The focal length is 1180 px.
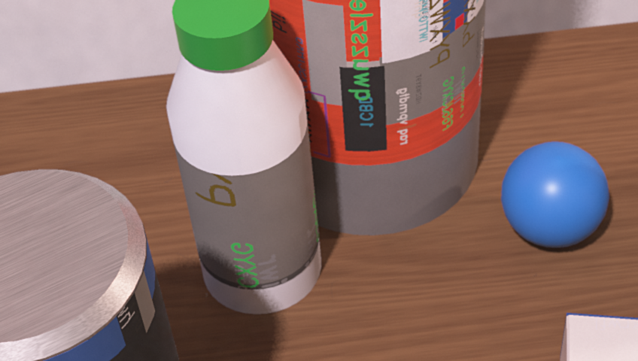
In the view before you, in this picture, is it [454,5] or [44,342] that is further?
[454,5]

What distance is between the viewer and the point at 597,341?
1.271 ft

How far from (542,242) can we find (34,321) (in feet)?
0.695

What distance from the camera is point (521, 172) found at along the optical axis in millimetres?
432

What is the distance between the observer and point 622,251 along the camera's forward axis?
1.469ft

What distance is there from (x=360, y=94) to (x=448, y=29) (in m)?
0.037

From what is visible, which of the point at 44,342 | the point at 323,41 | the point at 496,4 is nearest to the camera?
the point at 44,342

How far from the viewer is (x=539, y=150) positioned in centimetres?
43.5

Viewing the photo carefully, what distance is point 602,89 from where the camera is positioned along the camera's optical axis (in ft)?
1.669

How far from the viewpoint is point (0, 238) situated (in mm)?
309

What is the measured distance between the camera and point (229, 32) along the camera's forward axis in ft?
1.155

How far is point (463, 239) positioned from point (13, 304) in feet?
0.689

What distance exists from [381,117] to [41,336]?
16.7 centimetres

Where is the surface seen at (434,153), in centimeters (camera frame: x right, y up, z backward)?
(4.3, 1.0, -43.7)

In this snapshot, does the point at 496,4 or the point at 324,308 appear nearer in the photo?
the point at 324,308

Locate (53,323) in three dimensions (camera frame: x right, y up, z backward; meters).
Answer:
(-0.065, -0.035, -0.289)

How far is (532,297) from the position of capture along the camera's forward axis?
0.436m
